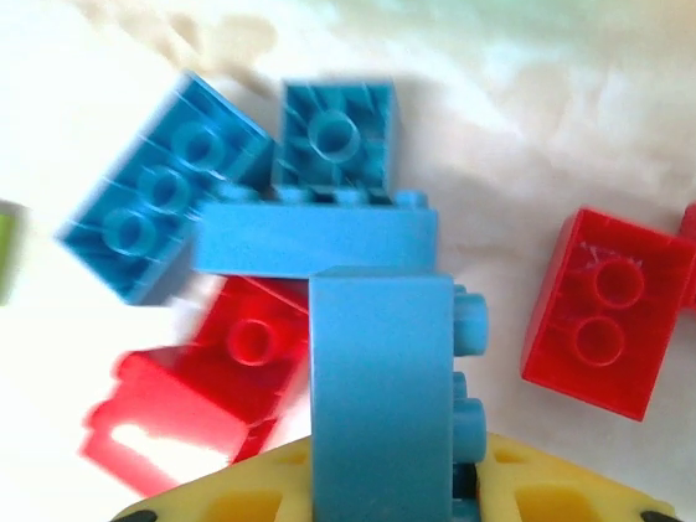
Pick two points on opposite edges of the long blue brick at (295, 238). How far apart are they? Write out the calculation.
Physical span ≈ 6.3 cm
Edge pixels: (196, 244), (436, 230)
Span in the image = sqrt((436 - 196)^2 + (244 - 230)^2) = 240 px
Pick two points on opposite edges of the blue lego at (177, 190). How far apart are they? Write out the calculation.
Physical span ≈ 6.3 cm
Edge pixels: (103, 280), (241, 114)
Span in the image = sqrt((241 - 103)^2 + (280 - 114)^2) = 216 px
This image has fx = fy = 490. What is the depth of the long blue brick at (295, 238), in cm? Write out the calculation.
Distance from the camera = focal length * physical span / span in the image = 490 * 6.3 / 240 = 12.9 cm
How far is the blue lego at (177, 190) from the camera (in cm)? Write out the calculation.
Distance from the camera = focal length * physical span / span in the image = 490 * 6.3 / 216 = 14.3 cm
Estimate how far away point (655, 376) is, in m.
0.123
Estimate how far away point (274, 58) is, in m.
0.164
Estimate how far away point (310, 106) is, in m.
0.141
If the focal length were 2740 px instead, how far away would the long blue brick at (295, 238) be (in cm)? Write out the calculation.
Distance from the camera = focal length * physical span / span in the image = 2740 * 6.3 / 240 = 71.9 cm
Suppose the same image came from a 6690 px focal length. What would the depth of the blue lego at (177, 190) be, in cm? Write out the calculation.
Distance from the camera = focal length * physical span / span in the image = 6690 * 6.3 / 216 = 195.1 cm
